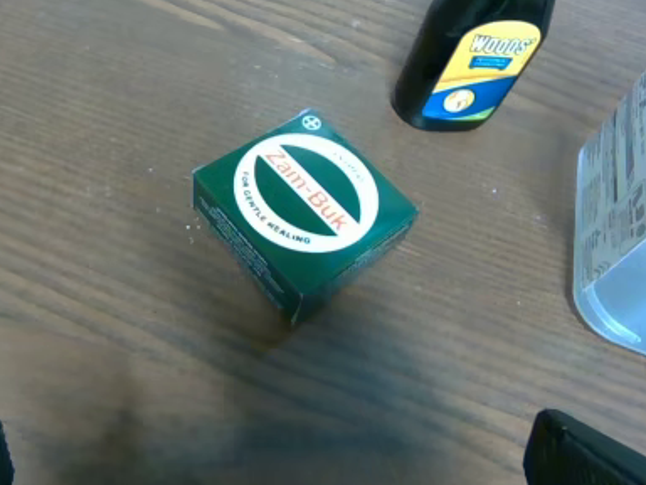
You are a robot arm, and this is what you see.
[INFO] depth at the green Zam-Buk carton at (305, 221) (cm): 20
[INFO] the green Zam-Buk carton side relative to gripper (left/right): right
